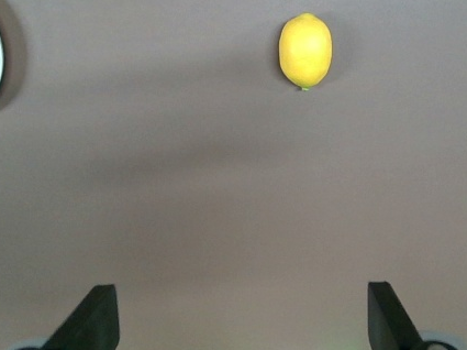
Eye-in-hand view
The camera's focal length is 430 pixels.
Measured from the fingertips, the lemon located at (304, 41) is 37.2 cm away.
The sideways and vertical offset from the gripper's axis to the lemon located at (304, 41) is 5.2 cm to the right and 12.8 cm up.
